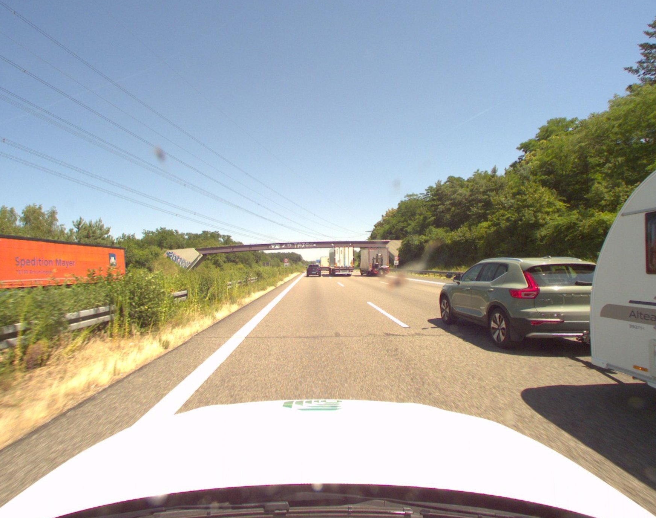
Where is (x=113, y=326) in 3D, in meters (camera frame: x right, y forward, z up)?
(-4.33, 7.13, -1.35)

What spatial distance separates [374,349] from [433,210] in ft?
199

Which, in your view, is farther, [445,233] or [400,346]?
[445,233]

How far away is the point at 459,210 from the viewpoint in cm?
5032

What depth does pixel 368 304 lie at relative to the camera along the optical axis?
13899mm

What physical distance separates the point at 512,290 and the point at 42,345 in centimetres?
747

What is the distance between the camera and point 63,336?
545 cm

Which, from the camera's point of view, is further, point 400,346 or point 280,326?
point 280,326

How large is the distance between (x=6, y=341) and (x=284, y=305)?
977 centimetres

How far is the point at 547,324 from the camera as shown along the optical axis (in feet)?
17.9

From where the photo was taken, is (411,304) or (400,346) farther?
(411,304)

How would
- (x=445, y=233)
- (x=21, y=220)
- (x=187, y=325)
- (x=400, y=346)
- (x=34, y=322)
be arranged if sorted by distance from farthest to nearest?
(x=21, y=220), (x=445, y=233), (x=187, y=325), (x=400, y=346), (x=34, y=322)

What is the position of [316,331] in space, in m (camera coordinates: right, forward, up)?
(-0.28, 8.31, -1.64)

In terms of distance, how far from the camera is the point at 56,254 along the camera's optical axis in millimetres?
22585

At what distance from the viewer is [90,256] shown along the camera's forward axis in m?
26.3

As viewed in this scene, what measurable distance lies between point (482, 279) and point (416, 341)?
1.82 meters

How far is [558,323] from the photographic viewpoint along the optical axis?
5.24 meters

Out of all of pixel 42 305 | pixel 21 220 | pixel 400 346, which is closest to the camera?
pixel 42 305

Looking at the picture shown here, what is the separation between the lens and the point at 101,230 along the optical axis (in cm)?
4682

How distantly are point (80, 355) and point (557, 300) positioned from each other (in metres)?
7.38

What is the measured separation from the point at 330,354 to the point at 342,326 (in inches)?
118

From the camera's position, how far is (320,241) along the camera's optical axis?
3138 inches

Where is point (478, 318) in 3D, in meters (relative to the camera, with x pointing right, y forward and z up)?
(3.05, 7.64, -1.20)
